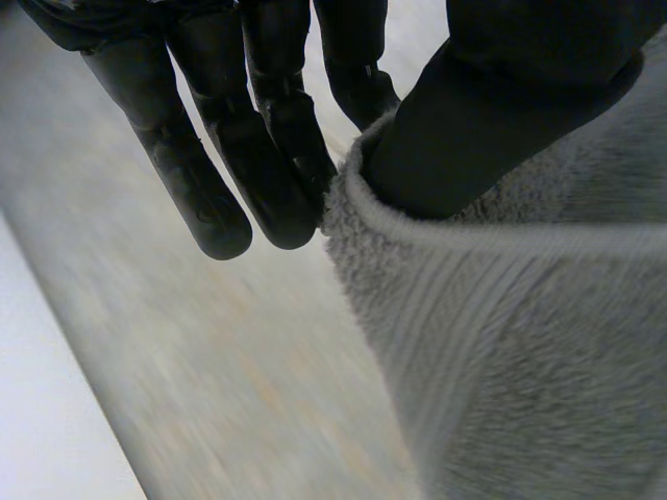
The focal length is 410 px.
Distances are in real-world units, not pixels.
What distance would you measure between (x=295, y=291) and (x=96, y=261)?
415 mm

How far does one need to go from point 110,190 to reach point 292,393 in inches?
22.08

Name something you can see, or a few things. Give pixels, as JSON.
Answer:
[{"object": "grey terry towel", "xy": [521, 344]}]

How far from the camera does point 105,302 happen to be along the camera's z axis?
0.74 metres

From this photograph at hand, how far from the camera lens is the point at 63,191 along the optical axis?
0.86m

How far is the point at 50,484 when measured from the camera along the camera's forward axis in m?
0.57

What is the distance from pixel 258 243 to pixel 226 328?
0.15 m

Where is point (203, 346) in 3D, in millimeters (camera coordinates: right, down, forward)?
(-213, 151, 664)

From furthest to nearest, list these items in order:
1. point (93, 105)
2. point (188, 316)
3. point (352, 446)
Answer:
point (93, 105)
point (188, 316)
point (352, 446)

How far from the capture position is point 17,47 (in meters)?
1.06

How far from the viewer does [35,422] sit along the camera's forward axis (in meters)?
0.62

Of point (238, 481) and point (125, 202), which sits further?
point (125, 202)

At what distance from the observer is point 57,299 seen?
2.522 ft

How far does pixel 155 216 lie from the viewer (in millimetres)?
775

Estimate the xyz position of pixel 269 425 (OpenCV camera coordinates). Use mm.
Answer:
(-95, 252, 597)

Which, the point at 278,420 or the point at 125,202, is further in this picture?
the point at 125,202

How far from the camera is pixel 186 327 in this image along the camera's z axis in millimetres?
683

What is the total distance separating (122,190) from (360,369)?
596 millimetres
